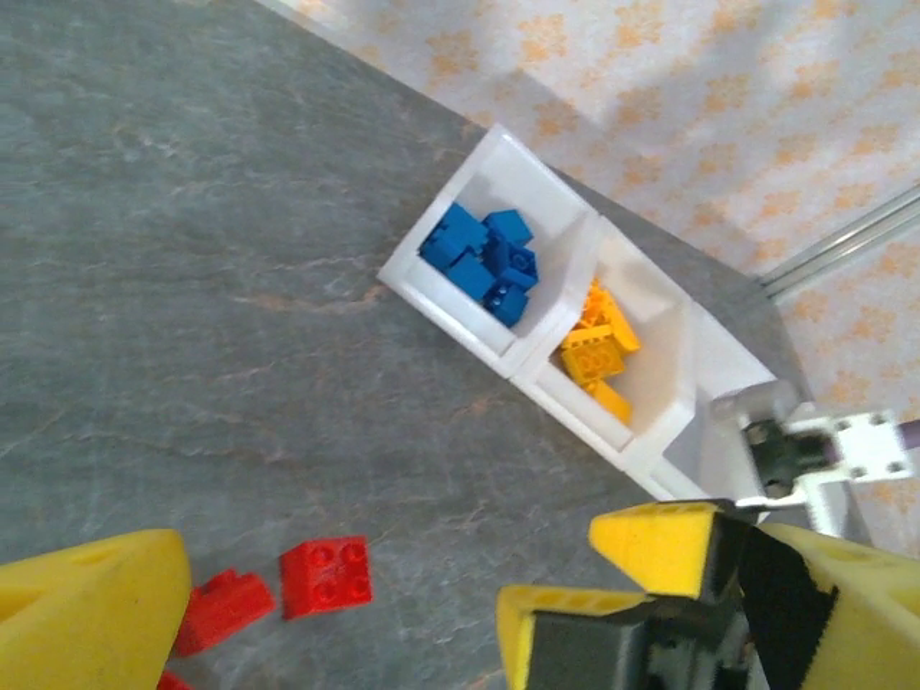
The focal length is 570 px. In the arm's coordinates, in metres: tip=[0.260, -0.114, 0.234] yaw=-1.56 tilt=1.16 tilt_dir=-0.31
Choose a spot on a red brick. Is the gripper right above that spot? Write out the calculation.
Red brick: pixel (327, 577)
Going straight down, the gripper lands at: (192, 654)
Gap right in the image ≈ 0.052 m
Gap up in the image ≈ 0.035 m
Image right, in the arm's axes = (cos(yaw), sin(yaw)) = (cos(-1.56), sin(-1.56)) = (0.011, -1.000)
Image up, in the arm's axes = (-sin(yaw), cos(yaw)) = (1.000, 0.011)
Move = gap right × image right + gap up × image up = 0.052 × (0.011, -1.000) + 0.035 × (1.000, 0.011) = (0.036, -0.052) m
New position = tip + move = (0.260, -0.114) + (0.036, -0.052) = (0.296, -0.166) m
Length of the move = √(0.036² + (-0.052)²) = 0.063 m
Lined up (within 0.02 m)? 0.063 ≥ 0.02, so no
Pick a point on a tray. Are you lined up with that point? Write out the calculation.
Tray: pixel (489, 151)
Going straight down, the gripper lands at: (192, 654)
Gap right in the image ≈ 0.133 m
Gap up in the image ≈ 0.371 m
Image right, in the arm's axes = (cos(yaw), sin(yaw)) = (cos(-1.56), sin(-1.56)) = (0.011, -1.000)
Image up, in the arm's axes = (-sin(yaw), cos(yaw)) = (1.000, 0.011)
Move = gap right × image right + gap up × image up = 0.133 × (0.011, -1.000) + 0.371 × (1.000, 0.011) = (0.372, -0.129) m
New position = tip + move = (0.260, -0.114) + (0.372, -0.129) = (0.632, -0.243) m
Length of the move = √(0.372² + (-0.129)²) = 0.394 m
Lined up (within 0.02 m)? 0.394 ≥ 0.02, so no
